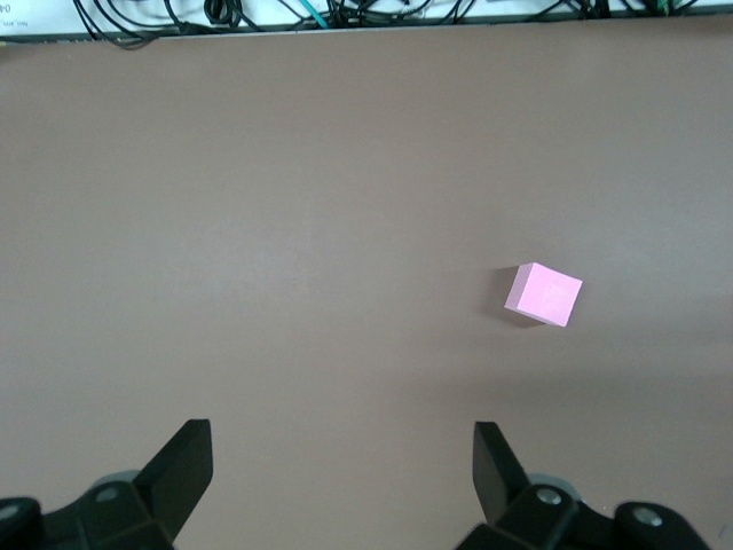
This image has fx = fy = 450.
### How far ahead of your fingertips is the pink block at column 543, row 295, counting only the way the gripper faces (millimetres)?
376

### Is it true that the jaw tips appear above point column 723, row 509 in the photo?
yes

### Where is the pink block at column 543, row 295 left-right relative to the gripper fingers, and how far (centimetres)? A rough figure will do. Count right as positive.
+22

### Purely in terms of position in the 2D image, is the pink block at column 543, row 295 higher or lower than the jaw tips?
higher

